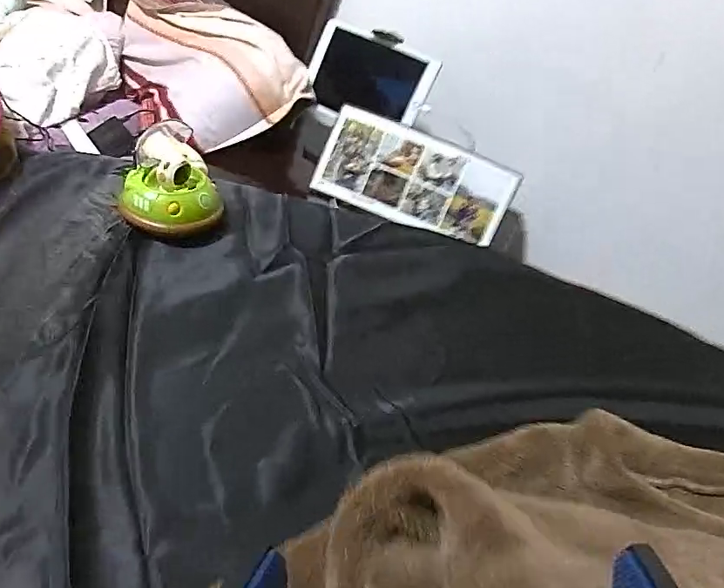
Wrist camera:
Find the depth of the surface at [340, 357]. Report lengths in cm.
28.4cm
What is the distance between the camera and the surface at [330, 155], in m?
0.789m
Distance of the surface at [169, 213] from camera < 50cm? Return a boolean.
true
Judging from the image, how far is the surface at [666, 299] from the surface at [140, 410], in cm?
105.9cm
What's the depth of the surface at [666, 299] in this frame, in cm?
99.9cm
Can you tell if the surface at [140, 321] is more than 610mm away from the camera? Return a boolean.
false
